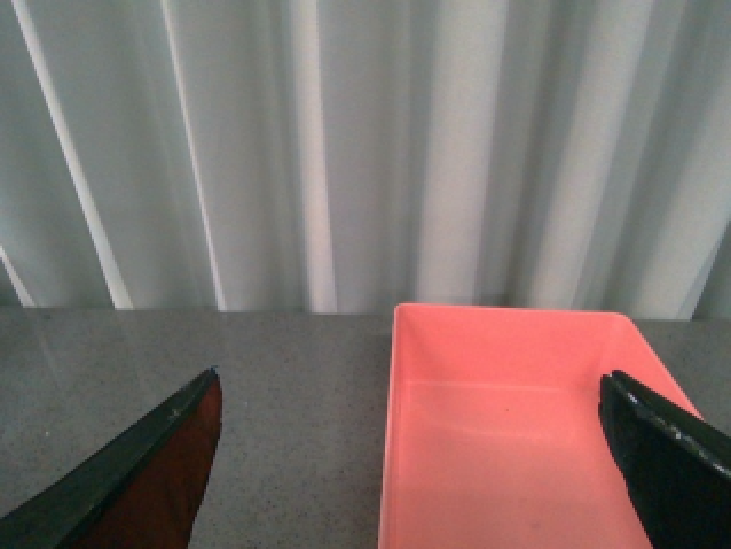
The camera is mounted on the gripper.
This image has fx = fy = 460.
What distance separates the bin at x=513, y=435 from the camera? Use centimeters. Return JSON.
{"result_cm": 46.6}
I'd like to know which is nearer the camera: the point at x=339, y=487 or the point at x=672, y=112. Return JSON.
{"result": "point at x=339, y=487"}
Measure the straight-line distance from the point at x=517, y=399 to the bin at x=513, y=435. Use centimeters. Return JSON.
{"result_cm": 5.6}
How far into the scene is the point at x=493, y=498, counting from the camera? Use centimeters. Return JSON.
{"result_cm": 40.4}
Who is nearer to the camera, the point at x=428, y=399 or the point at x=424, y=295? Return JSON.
{"result": "point at x=428, y=399"}
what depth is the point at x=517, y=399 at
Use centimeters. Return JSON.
{"result_cm": 51.2}
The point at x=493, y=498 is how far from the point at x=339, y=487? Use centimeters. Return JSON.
{"result_cm": 13.9}
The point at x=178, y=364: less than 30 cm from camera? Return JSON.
{"result": false}
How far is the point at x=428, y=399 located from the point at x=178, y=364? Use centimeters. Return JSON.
{"result_cm": 31.1}
